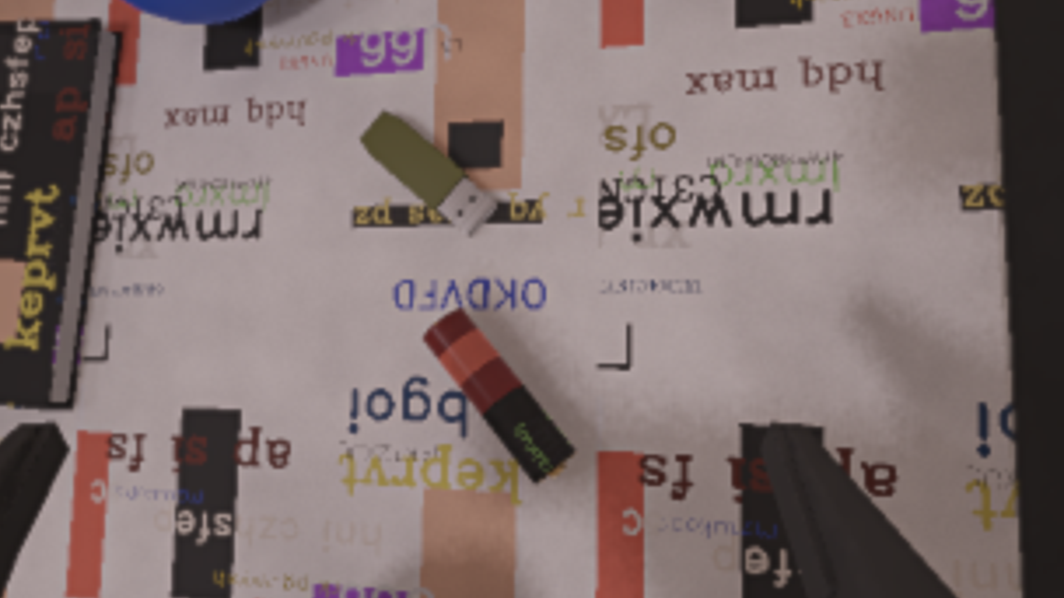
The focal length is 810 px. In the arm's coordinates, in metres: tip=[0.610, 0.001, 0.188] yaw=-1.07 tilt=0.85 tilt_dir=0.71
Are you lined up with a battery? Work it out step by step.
Battery: at (498, 396)
Spot straight below the gripper: (538, 415)
Gap right in the image ≈ -0.010 m
Gap up in the image ≈ 0.004 m
Image right, in the arm's axes = (cos(yaw), sin(yaw)) = (cos(-1.07), sin(-1.07)) = (0.480, -0.877)
Image up, in the arm's axes = (-sin(yaw), cos(yaw)) = (0.877, 0.480)
Move = gap right · image right + gap up · image up = -0.010 · (0.480, -0.877) + 0.004 · (0.877, 0.480) = (-0.001, 0.011) m
Goal = tip + move = (0.610, 0.001) + (-0.001, 0.011) = (0.609, 0.012) m
Distance to move = √((-0.001)² + 0.011²) = 0.011 m
Lined up (within 0.02 m)? 0.011 < 0.02, so yes
